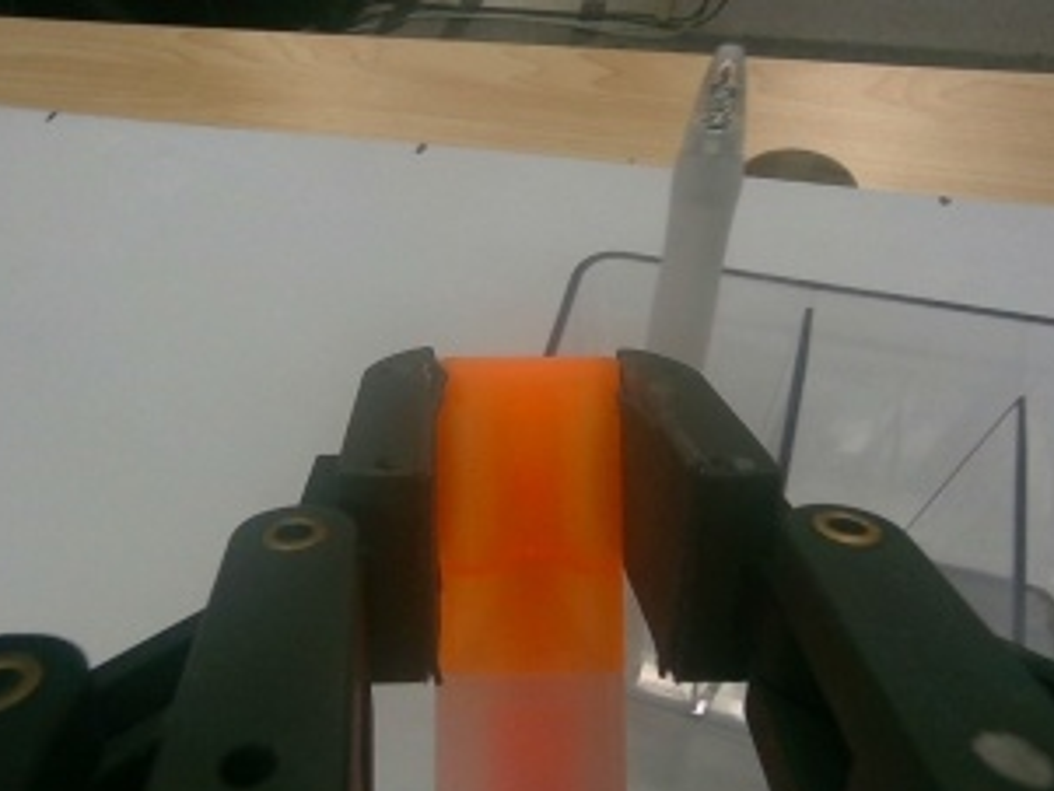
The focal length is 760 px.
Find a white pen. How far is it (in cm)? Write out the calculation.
Pixel: (691, 225)
Endpoints: (671, 197), (733, 210)
Size in pixels = sqrt((733 - 671)^2 + (210 - 197)^2) = 63 px
Actual size: about 1.1 cm
Distance = focal length * actual size / size in pixels = 760 * 1.1 / 63 = 13.3 cm
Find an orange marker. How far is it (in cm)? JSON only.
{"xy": [527, 509], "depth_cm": 9.7}
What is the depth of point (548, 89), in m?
0.363
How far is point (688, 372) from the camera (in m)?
0.099
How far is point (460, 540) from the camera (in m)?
0.097
